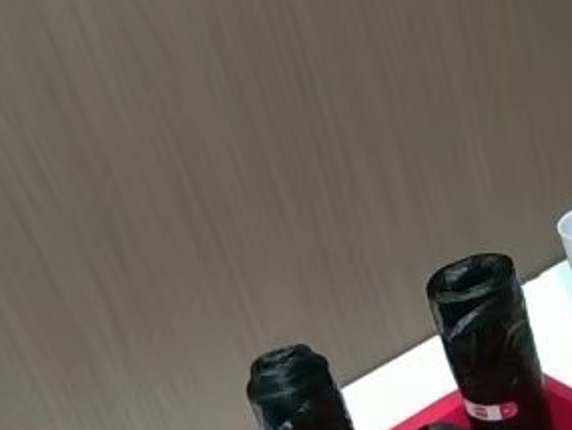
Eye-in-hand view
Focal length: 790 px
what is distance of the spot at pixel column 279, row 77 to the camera Depth: 58.2 cm.
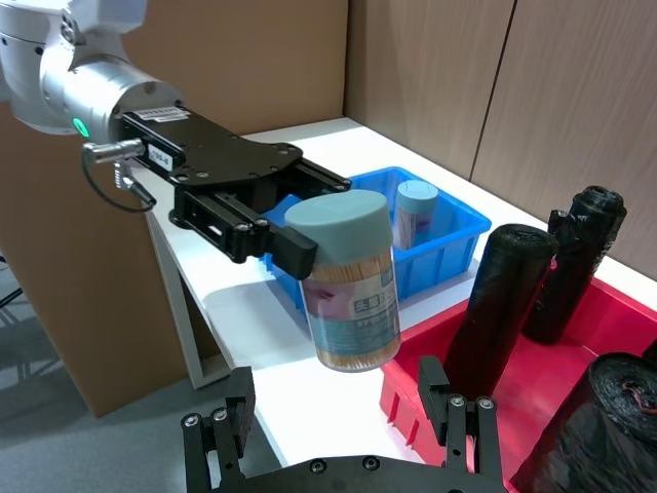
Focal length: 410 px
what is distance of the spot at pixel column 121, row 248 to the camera Depth: 80.1 cm.
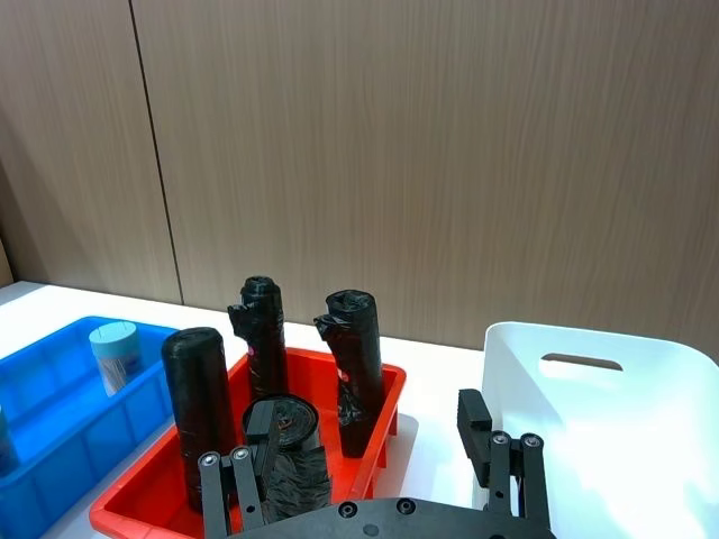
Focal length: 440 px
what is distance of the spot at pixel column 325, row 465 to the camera Depth: 24.2 cm.
